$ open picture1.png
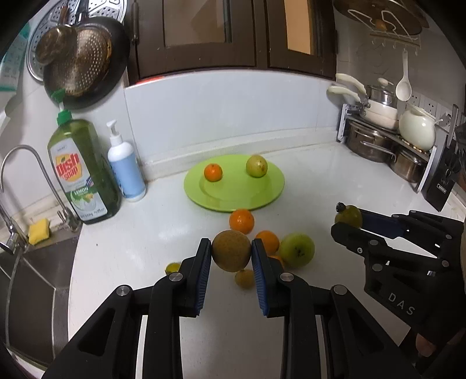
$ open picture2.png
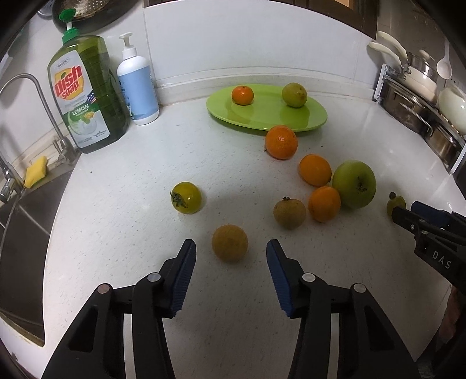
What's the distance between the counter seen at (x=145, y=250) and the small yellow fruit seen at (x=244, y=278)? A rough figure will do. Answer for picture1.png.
173 mm.
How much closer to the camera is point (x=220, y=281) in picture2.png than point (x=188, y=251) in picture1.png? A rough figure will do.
139 mm.
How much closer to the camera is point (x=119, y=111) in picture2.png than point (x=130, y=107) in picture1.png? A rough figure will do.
73 mm.
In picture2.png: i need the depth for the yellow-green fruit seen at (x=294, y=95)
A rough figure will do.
273 mm.
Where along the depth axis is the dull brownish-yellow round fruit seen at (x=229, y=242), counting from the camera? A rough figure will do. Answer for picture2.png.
125 mm.
